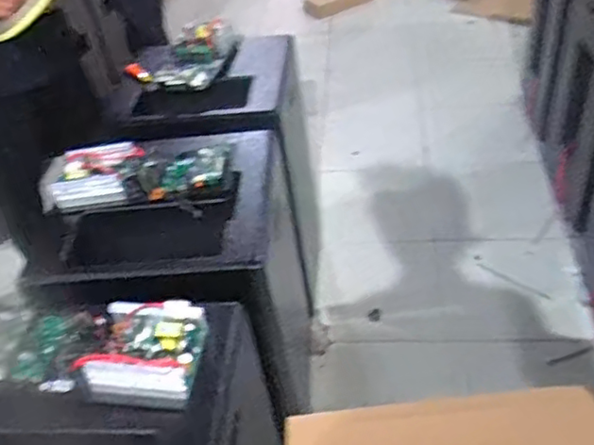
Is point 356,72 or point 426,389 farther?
point 356,72

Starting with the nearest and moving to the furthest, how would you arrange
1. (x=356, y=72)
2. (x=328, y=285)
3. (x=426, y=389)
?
(x=426, y=389), (x=328, y=285), (x=356, y=72)

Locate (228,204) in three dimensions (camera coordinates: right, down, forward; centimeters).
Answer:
(-12.0, -3.2, 108.7)

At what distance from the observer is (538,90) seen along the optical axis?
2159 mm

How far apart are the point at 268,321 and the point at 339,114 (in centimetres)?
177.4

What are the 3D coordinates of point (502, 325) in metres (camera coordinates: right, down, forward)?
(0.573, 0.288, 1.741)

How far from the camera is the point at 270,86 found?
4.599 feet

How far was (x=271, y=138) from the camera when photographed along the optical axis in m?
1.279

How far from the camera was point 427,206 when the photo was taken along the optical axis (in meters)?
2.288

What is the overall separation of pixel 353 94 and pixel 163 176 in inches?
65.12

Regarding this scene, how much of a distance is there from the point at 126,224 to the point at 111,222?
0.079 feet

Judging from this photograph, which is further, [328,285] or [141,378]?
[328,285]

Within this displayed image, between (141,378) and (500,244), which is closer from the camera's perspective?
(141,378)

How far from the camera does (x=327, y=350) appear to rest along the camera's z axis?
1684mm

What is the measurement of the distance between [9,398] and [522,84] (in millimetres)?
2159

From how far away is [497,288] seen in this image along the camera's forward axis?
1.782 metres

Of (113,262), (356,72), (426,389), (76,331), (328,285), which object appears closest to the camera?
(76,331)

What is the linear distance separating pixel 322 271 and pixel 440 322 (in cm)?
37.0

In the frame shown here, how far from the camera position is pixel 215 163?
3.713 feet

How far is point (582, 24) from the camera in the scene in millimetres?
1775

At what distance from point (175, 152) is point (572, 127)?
126.3 centimetres

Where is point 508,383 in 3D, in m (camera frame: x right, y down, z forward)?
(0.481, 0.366, 1.421)

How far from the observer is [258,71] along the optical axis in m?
1.454
